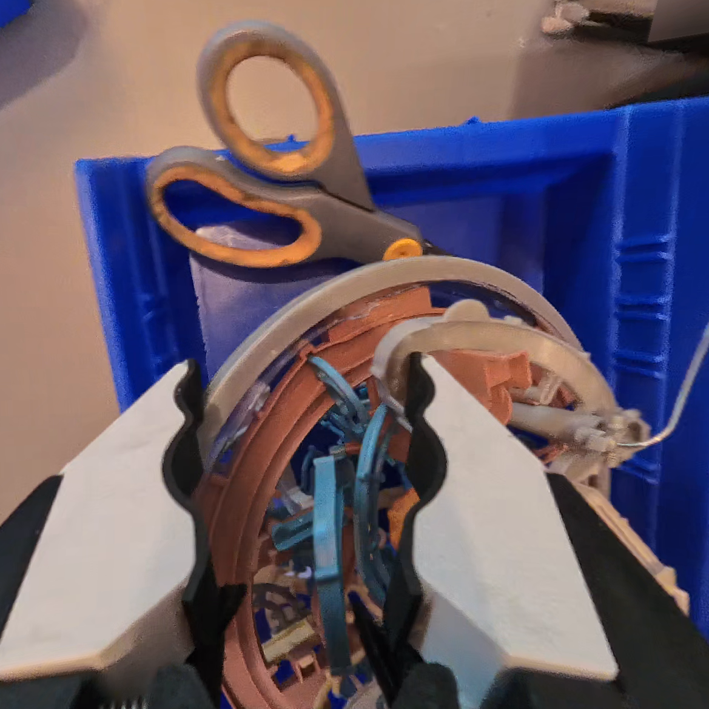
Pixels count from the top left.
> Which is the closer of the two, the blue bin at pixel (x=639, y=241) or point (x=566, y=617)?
point (x=566, y=617)
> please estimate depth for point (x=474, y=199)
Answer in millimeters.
265 mm
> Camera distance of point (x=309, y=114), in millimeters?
251 mm
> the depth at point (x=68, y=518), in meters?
0.074 m
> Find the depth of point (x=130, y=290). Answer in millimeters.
163 mm
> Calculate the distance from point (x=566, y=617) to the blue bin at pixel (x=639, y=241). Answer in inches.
7.5 in
